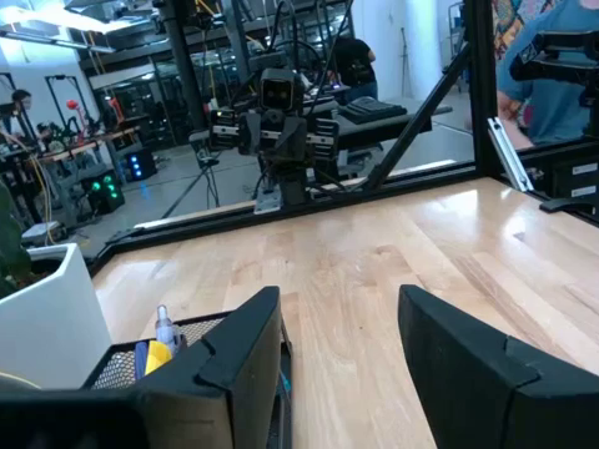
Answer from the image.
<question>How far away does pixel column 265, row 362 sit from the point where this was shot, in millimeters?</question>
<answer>Around 81 mm</answer>
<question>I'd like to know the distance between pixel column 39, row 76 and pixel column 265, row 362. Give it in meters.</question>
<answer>Around 5.698 m</answer>
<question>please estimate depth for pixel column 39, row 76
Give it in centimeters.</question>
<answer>Around 461.5 cm</answer>
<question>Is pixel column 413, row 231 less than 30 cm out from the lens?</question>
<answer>No</answer>
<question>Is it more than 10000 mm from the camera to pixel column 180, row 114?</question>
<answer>No</answer>
